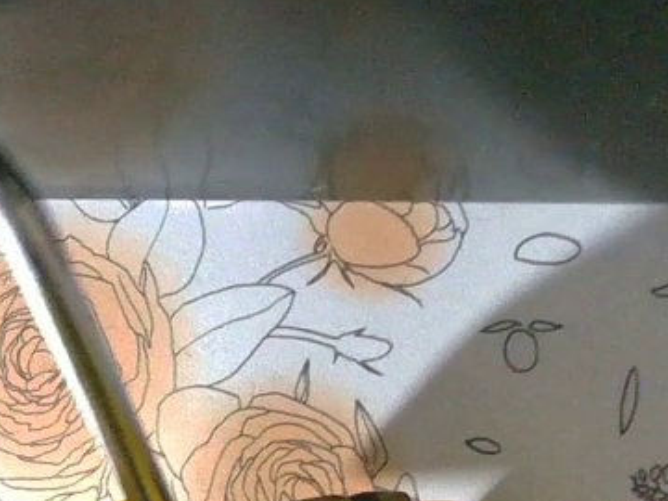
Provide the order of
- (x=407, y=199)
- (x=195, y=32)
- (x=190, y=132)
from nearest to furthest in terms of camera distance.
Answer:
(x=195, y=32) < (x=190, y=132) < (x=407, y=199)

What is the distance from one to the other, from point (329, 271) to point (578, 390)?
0.037 metres

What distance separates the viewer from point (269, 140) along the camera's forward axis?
3.28 inches

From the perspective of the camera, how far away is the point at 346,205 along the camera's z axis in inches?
4.11

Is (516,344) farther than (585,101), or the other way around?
(516,344)

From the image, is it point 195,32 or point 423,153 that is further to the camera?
point 423,153

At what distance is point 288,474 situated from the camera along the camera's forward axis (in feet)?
0.330

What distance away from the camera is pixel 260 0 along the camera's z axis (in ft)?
0.184

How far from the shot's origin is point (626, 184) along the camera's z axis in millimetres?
92

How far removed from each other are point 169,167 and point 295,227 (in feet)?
0.068

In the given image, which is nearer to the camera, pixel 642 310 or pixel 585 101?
pixel 585 101

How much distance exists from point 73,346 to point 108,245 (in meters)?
0.049

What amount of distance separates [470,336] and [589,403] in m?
0.017

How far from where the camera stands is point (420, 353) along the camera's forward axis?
100 mm

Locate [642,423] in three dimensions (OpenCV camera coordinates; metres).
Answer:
(0.039, 0.022, 0.094)

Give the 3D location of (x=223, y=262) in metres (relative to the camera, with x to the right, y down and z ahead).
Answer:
(-0.016, 0.002, 0.106)

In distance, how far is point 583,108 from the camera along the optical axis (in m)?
0.072

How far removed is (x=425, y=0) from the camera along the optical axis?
56 millimetres

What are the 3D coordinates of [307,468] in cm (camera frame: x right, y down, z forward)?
(-0.4, 3.0, 10.0)

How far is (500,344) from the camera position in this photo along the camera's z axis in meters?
0.098

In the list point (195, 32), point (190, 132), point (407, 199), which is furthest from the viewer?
point (407, 199)

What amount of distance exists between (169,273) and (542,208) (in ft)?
0.177
